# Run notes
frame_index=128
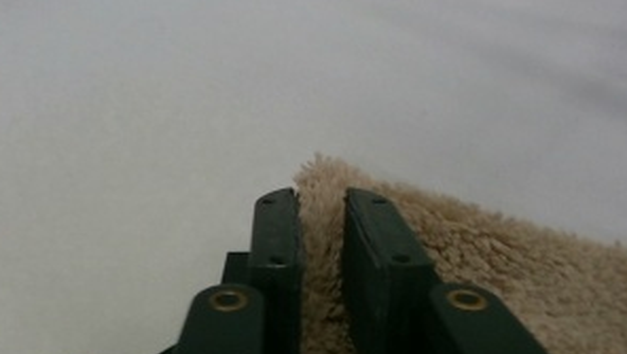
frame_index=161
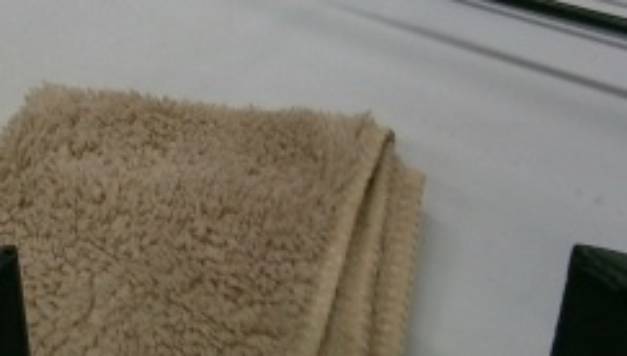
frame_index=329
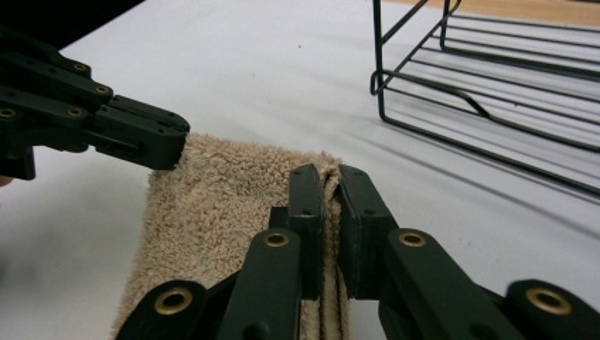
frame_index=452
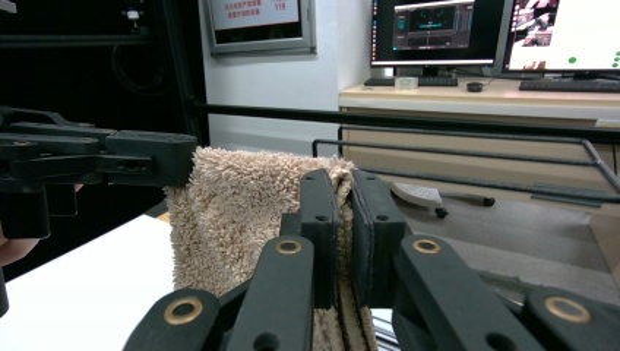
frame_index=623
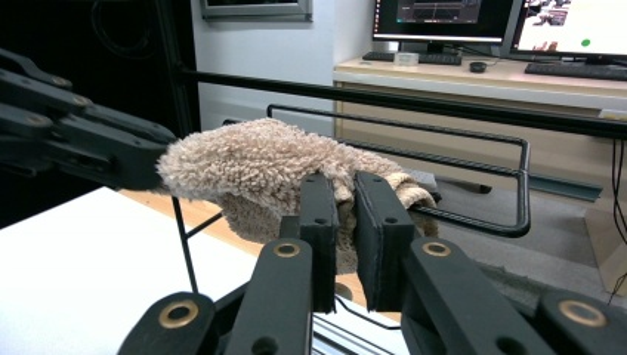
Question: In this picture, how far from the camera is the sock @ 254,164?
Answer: Approx. 0.125 metres

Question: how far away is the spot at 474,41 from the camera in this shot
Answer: Approx. 1.450 metres

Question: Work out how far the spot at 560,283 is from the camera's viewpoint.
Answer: Approx. 1.244 metres

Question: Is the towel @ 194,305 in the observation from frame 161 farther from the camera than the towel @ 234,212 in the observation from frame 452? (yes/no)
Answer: No

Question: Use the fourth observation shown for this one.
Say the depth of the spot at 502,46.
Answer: Approx. 1.430 metres

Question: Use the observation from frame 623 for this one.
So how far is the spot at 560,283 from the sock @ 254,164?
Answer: Approx. 1.549 metres

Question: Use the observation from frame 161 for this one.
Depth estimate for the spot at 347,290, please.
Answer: Approx. 0.134 metres

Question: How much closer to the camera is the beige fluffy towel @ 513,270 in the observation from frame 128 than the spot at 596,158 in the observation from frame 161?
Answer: 0.066 metres

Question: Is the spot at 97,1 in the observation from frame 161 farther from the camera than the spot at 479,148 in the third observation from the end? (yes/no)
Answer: Yes

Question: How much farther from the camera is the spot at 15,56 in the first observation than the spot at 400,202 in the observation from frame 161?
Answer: 0.049 metres

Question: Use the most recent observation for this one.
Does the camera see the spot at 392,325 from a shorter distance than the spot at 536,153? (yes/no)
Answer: Yes

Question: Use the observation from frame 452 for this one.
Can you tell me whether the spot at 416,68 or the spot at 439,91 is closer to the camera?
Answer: The spot at 439,91

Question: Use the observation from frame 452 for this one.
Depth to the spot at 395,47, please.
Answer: Approx. 1.671 metres

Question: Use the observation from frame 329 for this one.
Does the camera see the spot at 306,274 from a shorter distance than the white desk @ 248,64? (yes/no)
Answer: Yes

